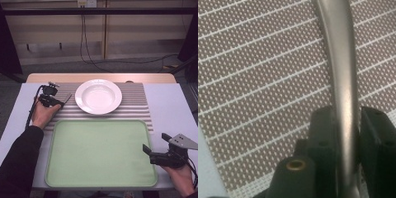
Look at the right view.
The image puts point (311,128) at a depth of 8.2 cm.
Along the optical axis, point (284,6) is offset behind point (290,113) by 2.1 cm.
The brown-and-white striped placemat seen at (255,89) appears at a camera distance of 11.9 cm.
